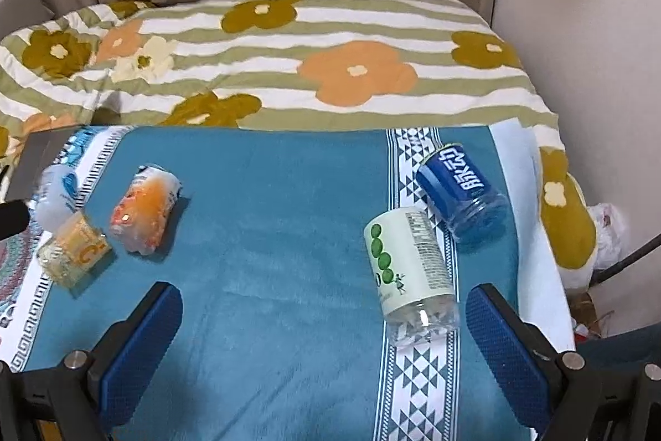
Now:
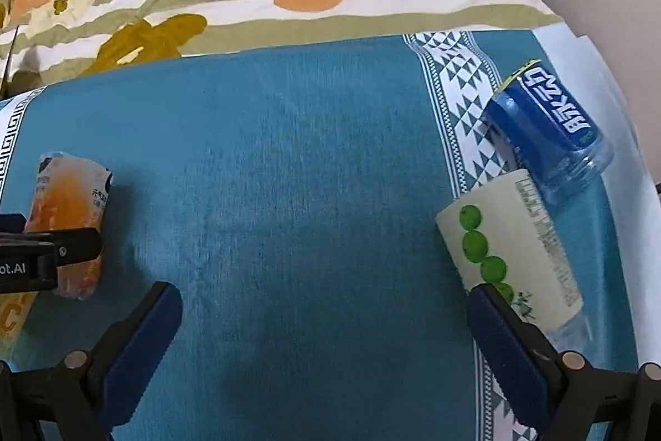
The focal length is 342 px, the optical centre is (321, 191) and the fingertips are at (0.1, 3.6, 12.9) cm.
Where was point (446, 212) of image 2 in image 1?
[366, 229]
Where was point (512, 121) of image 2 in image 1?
[430, 184]
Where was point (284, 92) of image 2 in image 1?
[296, 159]
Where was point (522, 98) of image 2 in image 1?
[436, 168]
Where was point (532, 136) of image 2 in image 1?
[441, 193]
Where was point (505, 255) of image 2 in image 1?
[391, 252]
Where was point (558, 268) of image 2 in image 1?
[426, 264]
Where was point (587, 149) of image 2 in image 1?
[474, 200]
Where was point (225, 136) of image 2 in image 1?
[254, 179]
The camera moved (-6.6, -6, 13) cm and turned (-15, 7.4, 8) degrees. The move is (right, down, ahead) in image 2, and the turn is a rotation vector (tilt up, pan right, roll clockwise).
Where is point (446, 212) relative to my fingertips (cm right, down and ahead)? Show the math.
Match in image 1: (366, 229)
Lens distortion: small
Corrected for the turn = (366, 229) rotated by (15, -7.4, -8) degrees = (320, 136)
Parallax in x = 320 - 446 = -126 px
Pixels from centre = 320 - 321 = -1 px
Depth = (focal length * move right - pixels from centre * move ahead) / parallax = (342 * (-6.6) - (-1) * 13) / (-126) = (-2257.2 - (-13)) / (-126) = -2244.2 / (-126) = 17.8 cm
Right of the camera ≈ 6.9 cm
Down from the camera ≈ 1.2 cm
From the fingertips = (right, down, depth) - fingertips = (6.9, 1.2, 17.8) - (0.1, 3.6, 12.9) = (6.8, -2.4, 4.9) cm
Would the fingertips close on that exact spot? no
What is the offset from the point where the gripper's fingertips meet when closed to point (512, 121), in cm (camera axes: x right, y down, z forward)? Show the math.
Match in image 1: (430, 184)
Lens distortion: too large to triangulate
Depth ≈ 19.3 cm
Right of the camera ≈ 12.4 cm
Down from the camera ≈ -4.5 cm
From the fingertips = (right, down, depth) - fingertips = (12.4, -4.5, 19.3) - (0.1, 3.6, 12.9) = (12.3, -8.1, 6.4) cm
Would the fingertips close on that exact spot? no
